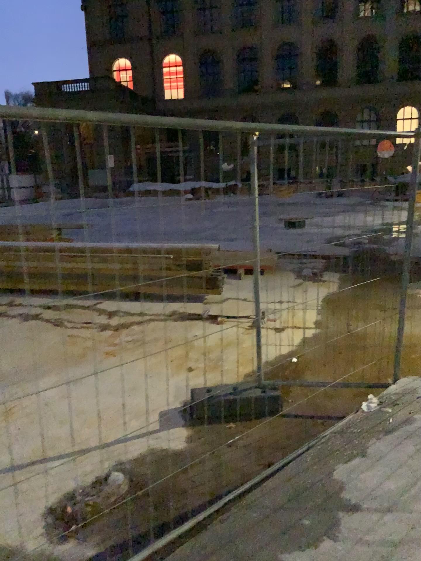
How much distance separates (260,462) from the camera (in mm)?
2754

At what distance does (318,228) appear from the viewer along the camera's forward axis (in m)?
2.55

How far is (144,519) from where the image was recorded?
2383 millimetres

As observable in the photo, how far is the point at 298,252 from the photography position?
2.51 m

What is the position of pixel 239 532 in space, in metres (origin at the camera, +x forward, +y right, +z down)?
(2.06, 0.13, 1.14)

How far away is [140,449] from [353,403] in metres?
1.49

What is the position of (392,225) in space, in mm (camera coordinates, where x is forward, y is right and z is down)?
(2971, 1165, -310)

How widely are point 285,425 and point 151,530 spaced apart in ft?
3.69

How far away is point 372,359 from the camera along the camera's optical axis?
3256 millimetres

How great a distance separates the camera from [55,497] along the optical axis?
2564 mm

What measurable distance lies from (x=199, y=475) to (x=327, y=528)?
31.7 inches

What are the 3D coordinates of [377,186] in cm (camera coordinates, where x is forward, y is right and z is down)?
(289, 104, -55)

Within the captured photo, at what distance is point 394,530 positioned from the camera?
2.00 metres

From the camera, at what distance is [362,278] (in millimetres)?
2984

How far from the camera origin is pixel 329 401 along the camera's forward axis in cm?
329
